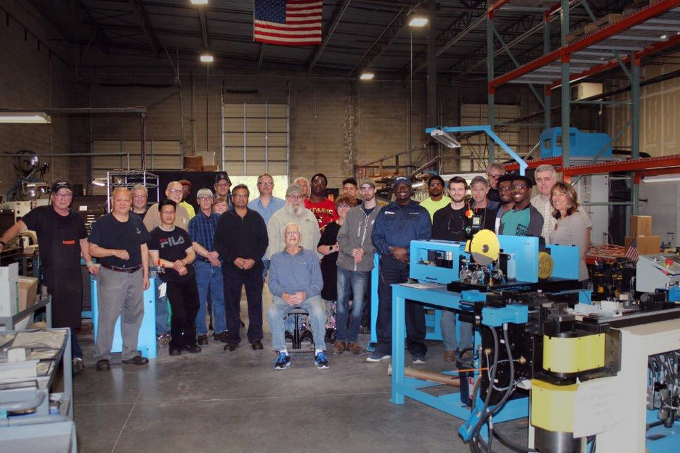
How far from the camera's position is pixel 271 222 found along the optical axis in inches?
227

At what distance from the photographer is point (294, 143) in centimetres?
1842

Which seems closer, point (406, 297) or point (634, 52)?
point (406, 297)

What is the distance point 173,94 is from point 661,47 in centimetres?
1391

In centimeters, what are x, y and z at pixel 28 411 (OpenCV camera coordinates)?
(-119, 71, 218)

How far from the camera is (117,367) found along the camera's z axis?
5.06 metres

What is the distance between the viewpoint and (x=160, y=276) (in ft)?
18.4

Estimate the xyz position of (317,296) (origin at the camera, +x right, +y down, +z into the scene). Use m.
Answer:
(-0.21, 0.65, 5.32)

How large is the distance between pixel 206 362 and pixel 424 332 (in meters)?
2.04

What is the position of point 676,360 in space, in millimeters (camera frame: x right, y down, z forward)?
(1744, 693, 2947)

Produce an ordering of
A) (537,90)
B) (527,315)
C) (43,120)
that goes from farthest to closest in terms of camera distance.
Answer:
(537,90), (43,120), (527,315)

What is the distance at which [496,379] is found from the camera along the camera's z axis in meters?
2.76

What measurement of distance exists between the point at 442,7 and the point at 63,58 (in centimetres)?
1096

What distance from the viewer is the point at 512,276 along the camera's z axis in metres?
3.29

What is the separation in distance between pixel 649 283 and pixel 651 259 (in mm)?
155

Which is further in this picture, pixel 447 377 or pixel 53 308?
pixel 53 308

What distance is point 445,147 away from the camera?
63.9 ft

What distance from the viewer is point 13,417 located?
6.89ft

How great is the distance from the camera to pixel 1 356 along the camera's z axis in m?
2.55

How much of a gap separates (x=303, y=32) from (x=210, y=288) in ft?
19.8

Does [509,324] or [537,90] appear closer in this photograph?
[509,324]

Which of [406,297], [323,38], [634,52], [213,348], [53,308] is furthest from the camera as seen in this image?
[323,38]

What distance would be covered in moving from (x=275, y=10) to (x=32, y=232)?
5665 millimetres
